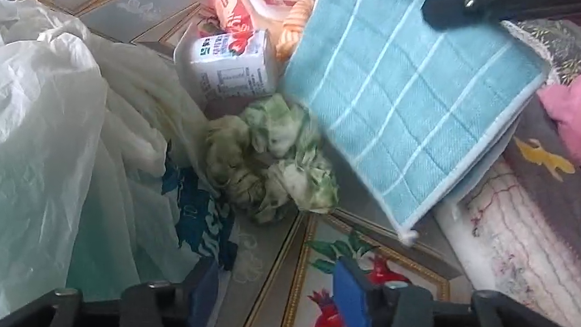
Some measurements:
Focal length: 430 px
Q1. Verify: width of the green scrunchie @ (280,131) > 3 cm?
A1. yes

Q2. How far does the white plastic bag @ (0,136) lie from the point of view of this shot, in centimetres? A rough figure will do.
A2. 13 cm

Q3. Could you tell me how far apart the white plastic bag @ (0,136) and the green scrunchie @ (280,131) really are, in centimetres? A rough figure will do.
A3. 17 cm

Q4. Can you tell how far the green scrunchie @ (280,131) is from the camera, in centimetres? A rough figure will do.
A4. 27 cm

